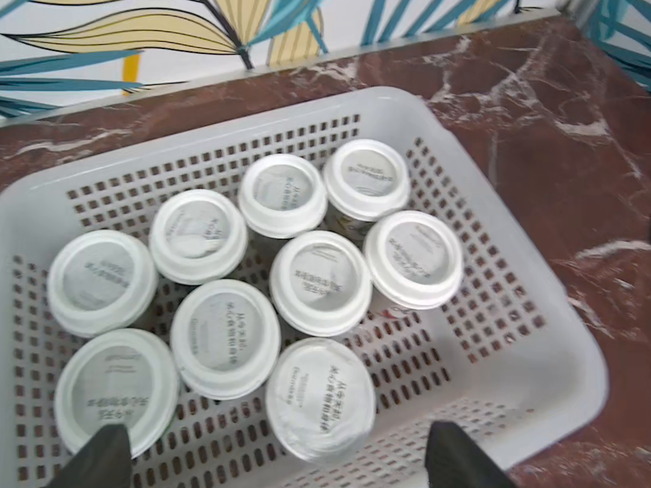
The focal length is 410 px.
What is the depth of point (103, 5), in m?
0.430
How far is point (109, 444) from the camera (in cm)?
8.5
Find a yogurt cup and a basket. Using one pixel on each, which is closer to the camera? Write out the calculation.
Yogurt cup: pixel (226, 332), depth ~ 27.4 cm
Basket: pixel (493, 362), depth ~ 30.4 cm
Compare the depths: 27.4 < 30.4
Closer to the camera: yogurt cup
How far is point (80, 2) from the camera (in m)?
0.420
